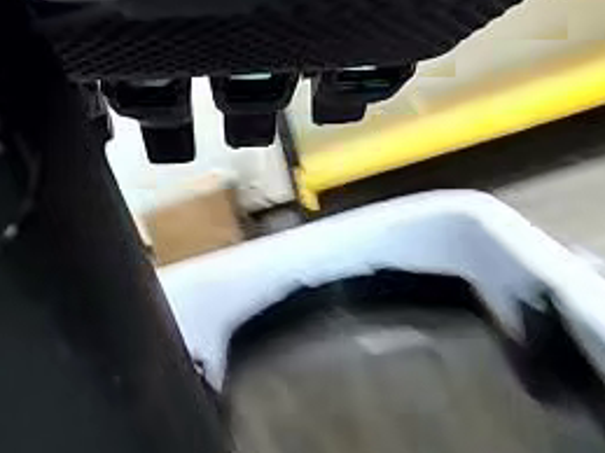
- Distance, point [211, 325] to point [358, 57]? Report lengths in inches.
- approximately 13.0 inches
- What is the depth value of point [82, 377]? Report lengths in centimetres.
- approximately 5.7 centimetres
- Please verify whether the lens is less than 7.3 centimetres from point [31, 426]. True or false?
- true
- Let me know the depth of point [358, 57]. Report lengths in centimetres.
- approximately 7.6 centimetres
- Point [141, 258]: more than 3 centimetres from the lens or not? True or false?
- true
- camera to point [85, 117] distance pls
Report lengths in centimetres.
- approximately 6.2 centimetres
